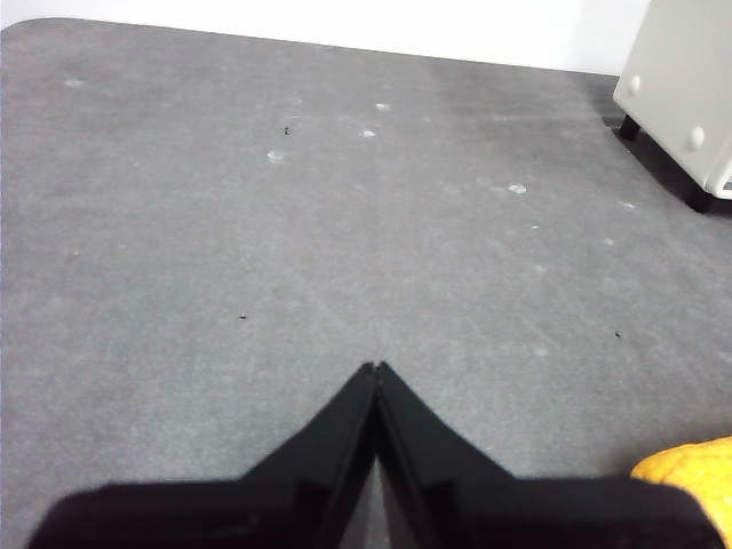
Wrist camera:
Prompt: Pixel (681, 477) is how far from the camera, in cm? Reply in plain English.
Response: The distance from the camera to pixel (681, 477) is 19.7 centimeters.

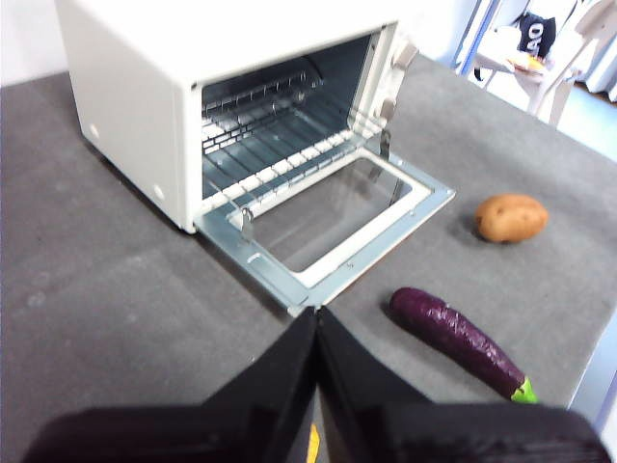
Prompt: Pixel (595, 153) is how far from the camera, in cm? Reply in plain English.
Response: The distance from the camera to pixel (595, 153) is 80.2 centimeters.

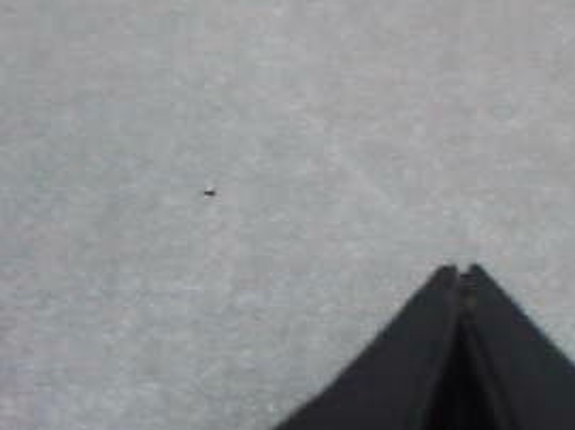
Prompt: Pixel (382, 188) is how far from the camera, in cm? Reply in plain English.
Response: The distance from the camera to pixel (382, 188) is 29.7 centimeters.

